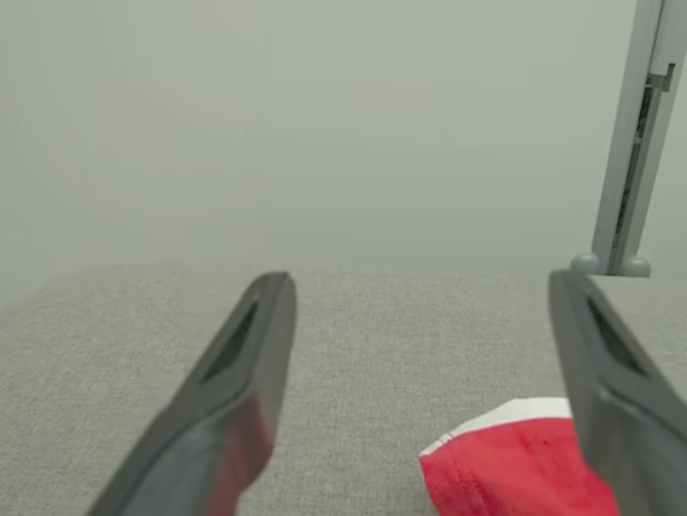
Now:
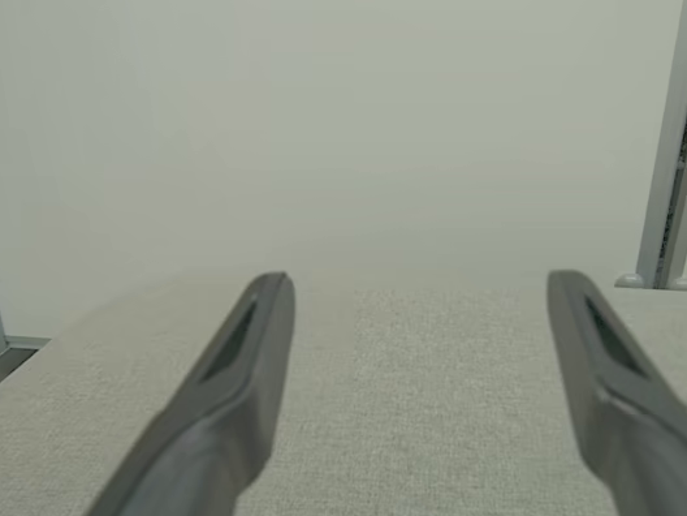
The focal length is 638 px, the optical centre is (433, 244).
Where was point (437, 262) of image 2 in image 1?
[390, 242]
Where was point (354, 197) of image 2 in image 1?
[302, 175]
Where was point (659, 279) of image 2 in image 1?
[614, 256]
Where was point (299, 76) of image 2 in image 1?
[241, 47]
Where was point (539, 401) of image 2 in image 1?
[487, 409]
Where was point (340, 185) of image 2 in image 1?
[287, 163]
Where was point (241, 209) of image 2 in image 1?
[182, 187]
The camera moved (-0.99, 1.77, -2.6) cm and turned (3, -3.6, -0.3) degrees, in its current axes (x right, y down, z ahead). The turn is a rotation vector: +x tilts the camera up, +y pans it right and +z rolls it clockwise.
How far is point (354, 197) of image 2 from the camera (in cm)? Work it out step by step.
Match in image 1: (302, 175)
Lens distortion: small
Corrected for the turn = (302, 175) rotated by (-3, 3.6, 0.3) degrees = (344, 209)
Shift in y = 209 - 197 = 12 px
Pixels from centre = 209 - 244 = -35 px
Depth = (focal length · move down - pixels from centre · move ahead) / shift = (638 · 1.77 - (-35) · (-2.6)) / 12 = (1129.26 - 91) / 12 = 1038.26 / 12 = 86.5 cm
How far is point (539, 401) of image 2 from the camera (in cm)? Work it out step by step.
Match in image 1: (487, 409)
Lens distortion: small
Corrected for the turn = (487, 409) rotated by (-3, 3.6, 0.3) degrees = (528, 447)
Shift in y = 447 - 401 = 46 px
Pixels from centre = 447 - 244 = 203 px
Depth = (focal length · move down - pixels from centre · move ahead) / shift = (638 · 1.77 - 203 · (-2.6)) / 46 = (1129.26 - (-527.8)) / 46 = 1657.06 / 46 = 36.0 cm
